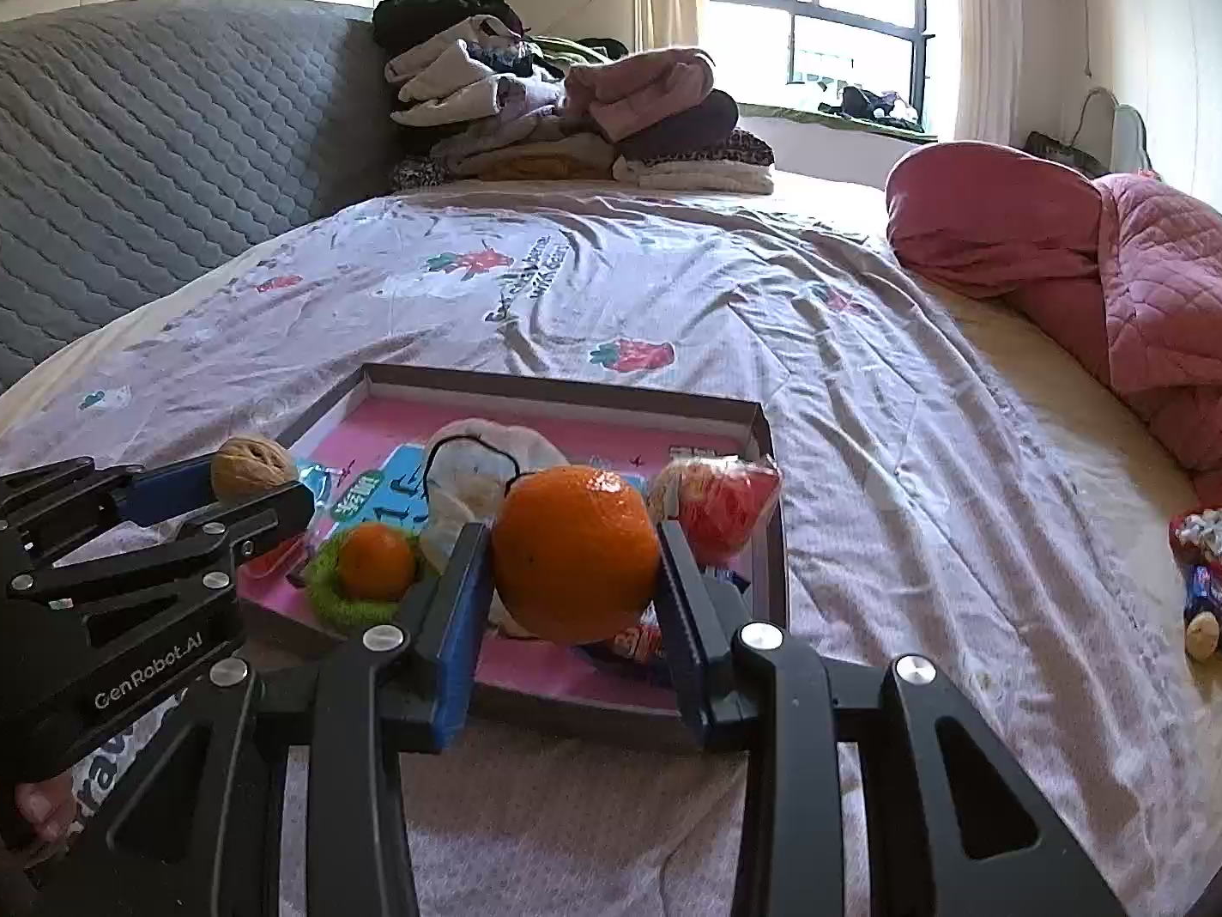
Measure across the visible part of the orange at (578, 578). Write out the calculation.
Real span ≈ 3.8 cm
Edge pixels: (564, 465), (586, 642)
Apparent span = sqrt((586 - 564)^2 + (642 - 465)^2) = 178 px
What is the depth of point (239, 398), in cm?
39.1
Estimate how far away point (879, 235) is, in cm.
77.7
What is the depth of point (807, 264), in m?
0.596
